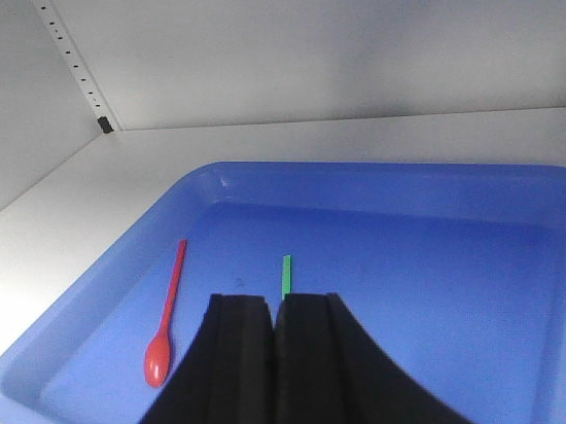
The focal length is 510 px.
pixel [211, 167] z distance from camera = 46.0 centimetres
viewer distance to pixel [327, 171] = 39.3 centimetres
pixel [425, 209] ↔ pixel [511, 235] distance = 5.9 centimetres
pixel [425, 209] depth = 36.2 centimetres
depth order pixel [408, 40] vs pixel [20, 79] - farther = Pixel [20, 79]
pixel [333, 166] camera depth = 39.6 centimetres
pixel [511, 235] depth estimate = 32.4 centimetres
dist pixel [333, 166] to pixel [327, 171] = 0.7 centimetres
